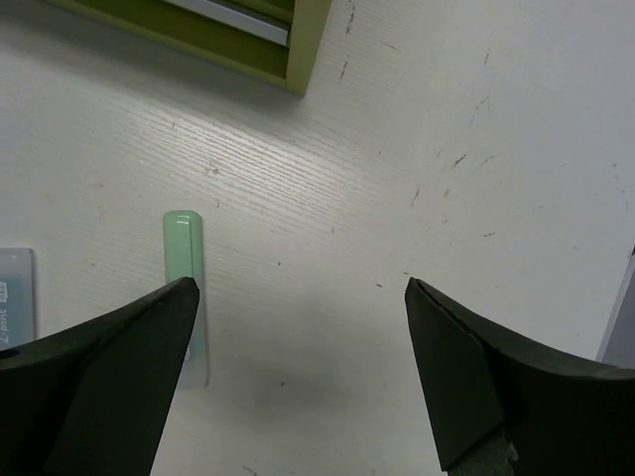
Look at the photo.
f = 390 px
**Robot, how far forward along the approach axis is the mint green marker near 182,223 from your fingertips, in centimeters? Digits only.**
9.0

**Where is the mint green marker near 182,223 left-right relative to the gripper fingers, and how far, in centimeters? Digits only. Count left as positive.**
8.4

